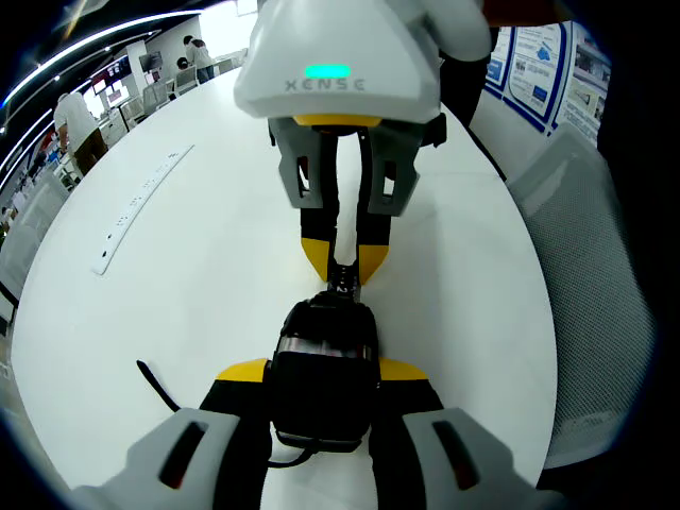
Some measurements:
1. At what distance from the camera does the spot at (146, 278) appear? In cm, please. Reply in plain English.
The spot at (146, 278) sits 18 centimeters from the camera.
2. If I'm looking through this camera, how far away is the spot at (191, 347)? In cm, please. Reply in plain English.
The distance from the camera to the spot at (191, 347) is 15 centimeters.
3. Is the spot at (274, 262) farther from the camera than the spot at (492, 220), or is it the other way around? Reply in plain English.
Of the spot at (274, 262) and the spot at (492, 220), the camera is farther from the spot at (492, 220).
4. Which has the lower depth value, the spot at (176, 251) or the spot at (165, 214)? Reply in plain English.
The nearer to the camera, of the spot at (176, 251) and the spot at (165, 214), is the spot at (176, 251).
5. Is the spot at (270, 199) nearer than 40 centimeters to the camera or not?
yes
6. Next, the distance between the spot at (146, 278) and the spot at (165, 214). In cm, please. Reply in plain English.
The segment joining the spot at (146, 278) and the spot at (165, 214) has a length of 10 centimeters.
7. Estimate the distance that separates the spot at (176, 251) and the spot at (274, 262). In cm, please. Reply in plain English.
Going straight from the spot at (176, 251) to the spot at (274, 262) covers 12 centimeters.
